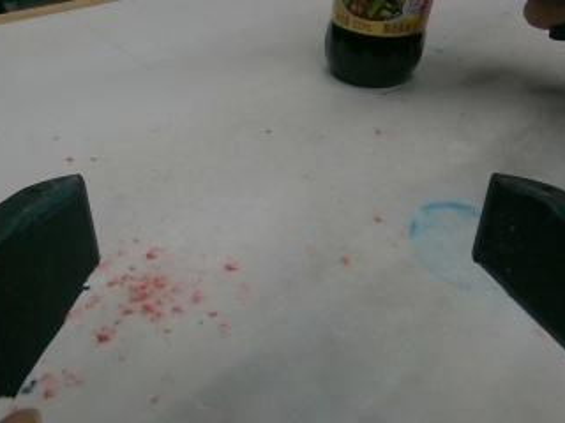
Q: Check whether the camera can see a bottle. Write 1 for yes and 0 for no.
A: 1
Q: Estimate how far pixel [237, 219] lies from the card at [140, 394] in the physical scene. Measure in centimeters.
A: I don't see the card anywhere in the frame.
